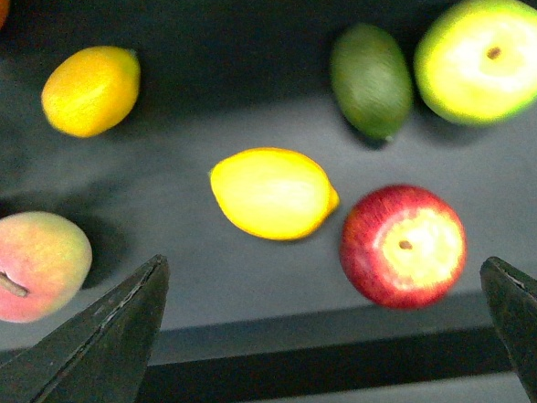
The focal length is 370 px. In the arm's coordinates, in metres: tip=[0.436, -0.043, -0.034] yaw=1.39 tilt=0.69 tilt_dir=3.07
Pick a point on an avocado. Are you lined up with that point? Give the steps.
Avocado: at (370, 79)
Where the gripper would land, going straight down: (323, 256)
Error right in the picture ≈ 0.032 m
Error up in the picture ≈ 0.119 m
Picture right, in the arm's axes = (cos(yaw), sin(yaw)) = (cos(1.39), sin(1.39)) = (0.180, 0.984)
Picture up, in the arm's axes = (-sin(yaw), cos(yaw)) = (-0.984, 0.180)
Move = error right × picture right + error up × picture up = 0.032 × (0.180, 0.984) + 0.119 × (-0.984, 0.180) = (-0.111, 0.053) m
New position = tip + move = (0.436, -0.043) + (-0.111, 0.053) = (0.325, 0.010) m
Distance to move = √((-0.111)² + 0.053²) = 0.123 m
Lined up (within 0.02 m)? 0.123 ≥ 0.02, so no
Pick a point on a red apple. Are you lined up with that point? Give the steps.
Red apple: at (404, 245)
Where the gripper would land, going straight down: (323, 256)
Error right in the picture ≈ 0.049 m
Error up in the picture ≈ 0.009 m
Picture right, in the arm's axes = (cos(yaw), sin(yaw)) = (cos(1.39), sin(1.39)) = (0.180, 0.984)
Picture up, in the arm's axes = (-sin(yaw), cos(yaw)) = (-0.984, 0.180)
Move = error right × picture right + error up × picture up = 0.049 × (0.180, 0.984) + 0.009 × (-0.984, 0.180) = (0.000, 0.050) m
New position = tip + move = (0.436, -0.043) + (0.000, 0.050) = (0.436, 0.007) m
Distance to move = √(0.000² + 0.050²) = 0.050 m
Lined up (within 0.02 m)? 0.050 ≥ 0.02, so no
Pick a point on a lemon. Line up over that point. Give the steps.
Lemon: at (272, 194)
Where the gripper would land, going straight down: (323, 256)
Error right in the picture ≈ -0.034 m
Error up in the picture ≈ 0.043 m
Picture right, in the arm's axes = (cos(yaw), sin(yaw)) = (cos(1.39), sin(1.39)) = (0.180, 0.984)
Picture up, in the arm's axes = (-sin(yaw), cos(yaw)) = (-0.984, 0.180)
Move = error right × picture right + error up × picture up = -0.034 × (0.180, 0.984) + 0.043 × (-0.984, 0.180) = (-0.048, -0.026) m
New position = tip + move = (0.436, -0.043) + (-0.048, -0.026) = (0.388, -0.069) m
Distance to move = √((-0.048)² + (-0.026)²) = 0.055 m
Lined up to begin with (within 0.02 m)? 0.055 ≥ 0.02, so no
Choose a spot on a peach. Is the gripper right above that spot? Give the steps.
Peach: at (36, 264)
Where the gripper would land, going straight down: (323, 256)
Error right in the picture ≈ -0.205 m
Error up in the picture ≈ -0.009 m
Picture right, in the arm's axes = (cos(yaw), sin(yaw)) = (cos(1.39), sin(1.39)) = (0.180, 0.984)
Picture up, in the arm's axes = (-sin(yaw), cos(yaw)) = (-0.984, 0.180)
Move = error right × picture right + error up × picture up = -0.205 × (0.180, 0.984) + (-0.009) × (-0.984, 0.180) = (-0.028, -0.203) m
New position = tip + move = (0.436, -0.043) + (-0.028, -0.203) = (0.408, -0.246) m
Distance to move = √((-0.028)² + (-0.203)²) = 0.205 m
Lined up (within 0.02 m)? 0.205 ≥ 0.02, so no
